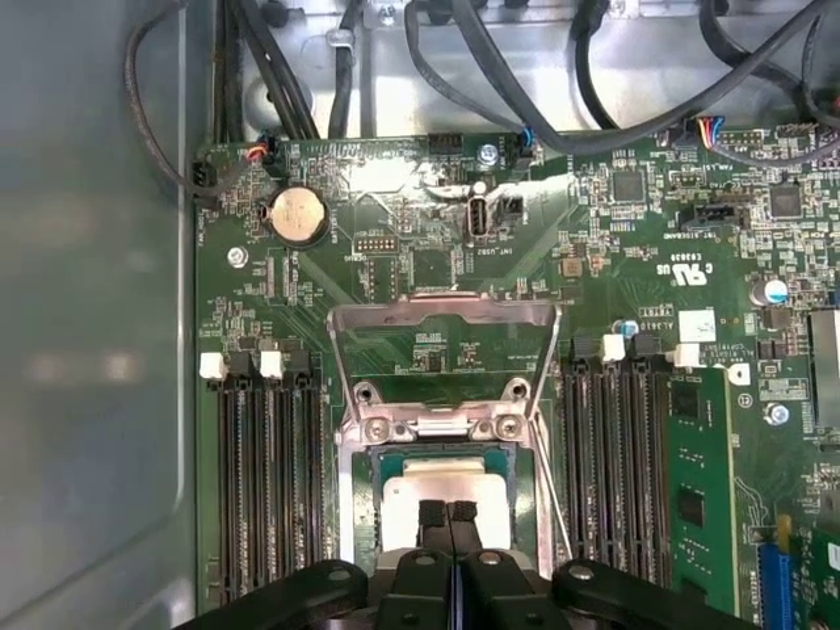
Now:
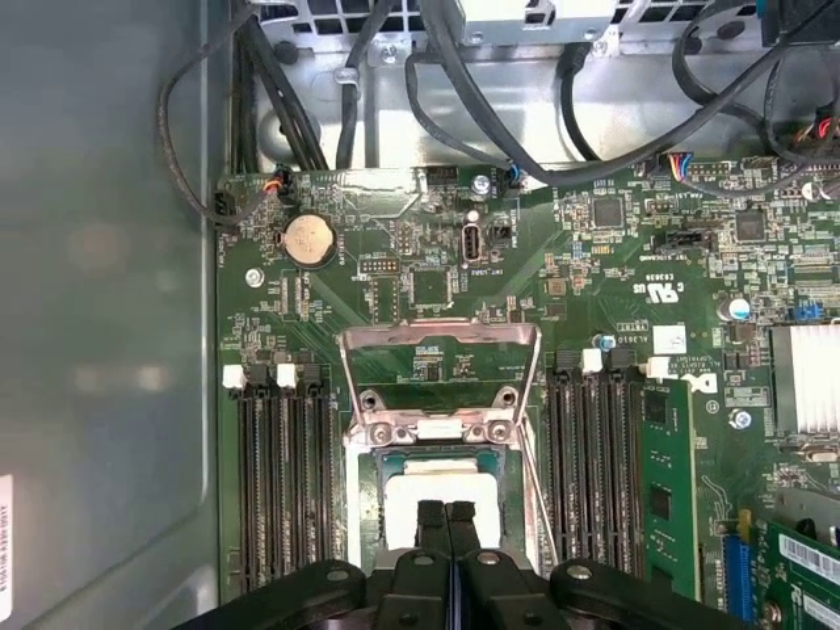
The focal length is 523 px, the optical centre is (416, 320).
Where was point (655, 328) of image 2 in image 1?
[681, 314]
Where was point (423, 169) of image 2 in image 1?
[424, 138]
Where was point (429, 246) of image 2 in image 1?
[431, 222]
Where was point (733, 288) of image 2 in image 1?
[767, 269]
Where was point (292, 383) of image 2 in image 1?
[277, 373]
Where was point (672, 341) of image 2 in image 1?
[700, 328]
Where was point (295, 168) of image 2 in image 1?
[284, 138]
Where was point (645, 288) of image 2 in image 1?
[669, 269]
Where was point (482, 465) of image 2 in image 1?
[490, 465]
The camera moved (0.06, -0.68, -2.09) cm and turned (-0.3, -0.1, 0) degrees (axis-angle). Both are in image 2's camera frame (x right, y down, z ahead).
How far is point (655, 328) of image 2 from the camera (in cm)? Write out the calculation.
Same point in image 1: (681, 314)
Lens distortion: small
Corrected for the turn = (681, 314) rotated by (0.3, 0.1, 0) degrees = (682, 311)
Shift in x = 682 - 655 = 27 px
Pixels from centre = 682 - 416 = 266 px
Depth = (focal length × move right - pixels from centre × move ahead) / shift = (523 × 0.06 - 266 × (-2.09)) / 27 = (31.38 - (-555.94)) / 27 = 587.32 / 27 = 21.8 cm
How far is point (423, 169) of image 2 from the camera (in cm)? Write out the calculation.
Same point in image 1: (424, 138)
Lens distortion: small
Corrected for the turn = (424, 138) rotated by (0.3, 0.1, 0) degrees = (425, 135)
Shift in y = 135 - 169 = -34 px
Pixels from centre = 135 - 320 = -185 px
Depth = (focal length × move down - pixels from centre × move ahead) / shift = (523 × (-0.68) - (-185) × (-2.09)) / (-34) = (-355.64 - 386.65) / (-34) = -742.29 / (-34) = 21.8 cm
